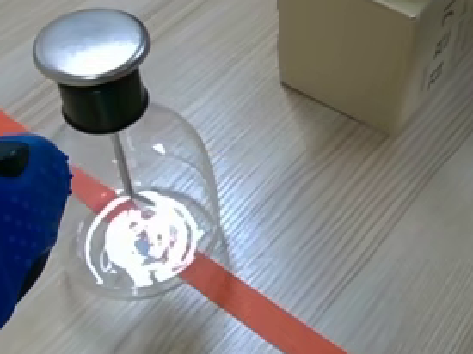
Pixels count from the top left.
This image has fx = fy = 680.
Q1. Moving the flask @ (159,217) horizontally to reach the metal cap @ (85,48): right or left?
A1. Left.

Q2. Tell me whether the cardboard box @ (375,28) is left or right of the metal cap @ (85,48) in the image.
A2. Right.

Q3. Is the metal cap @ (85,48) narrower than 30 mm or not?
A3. No.

